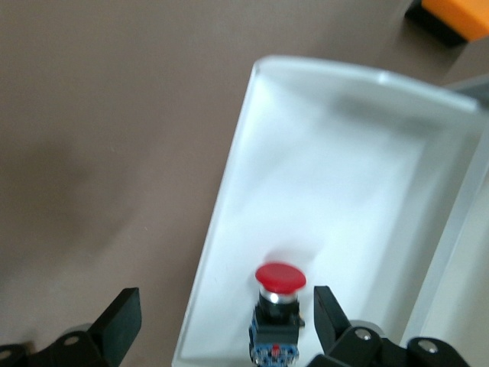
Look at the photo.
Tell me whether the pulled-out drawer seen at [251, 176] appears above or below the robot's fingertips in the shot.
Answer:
above
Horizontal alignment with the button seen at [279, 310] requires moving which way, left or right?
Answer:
right
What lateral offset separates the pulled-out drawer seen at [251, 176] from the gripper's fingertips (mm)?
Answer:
right 16 mm
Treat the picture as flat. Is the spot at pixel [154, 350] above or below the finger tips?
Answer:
below
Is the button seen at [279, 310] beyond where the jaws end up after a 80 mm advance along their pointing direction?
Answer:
nope
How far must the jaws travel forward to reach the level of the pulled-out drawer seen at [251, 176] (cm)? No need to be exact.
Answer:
about 7 cm
